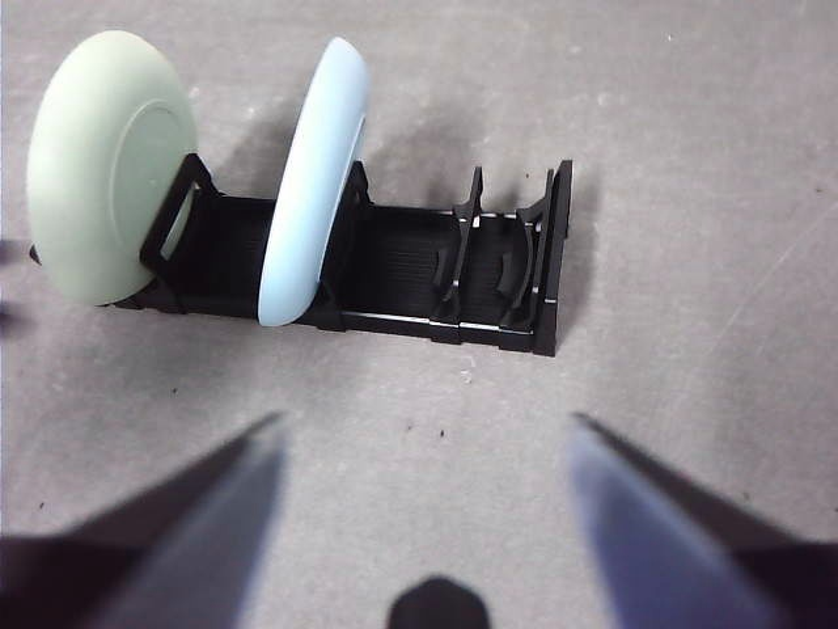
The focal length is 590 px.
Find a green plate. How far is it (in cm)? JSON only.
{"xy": [113, 164], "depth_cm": 38.2}
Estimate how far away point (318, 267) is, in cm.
38.2
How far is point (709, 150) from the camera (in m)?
0.503
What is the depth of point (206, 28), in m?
0.695
